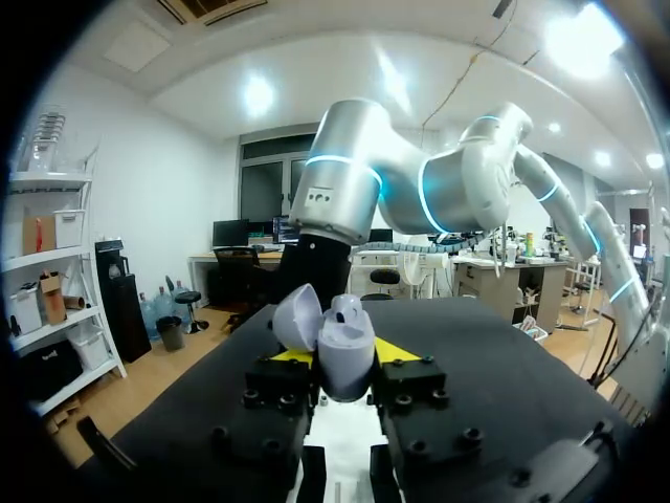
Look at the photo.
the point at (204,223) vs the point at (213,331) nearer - the point at (213,331)
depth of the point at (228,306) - 258 cm
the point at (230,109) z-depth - 196 cm
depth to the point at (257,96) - 184 cm
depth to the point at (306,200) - 22 cm
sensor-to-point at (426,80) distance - 159 cm
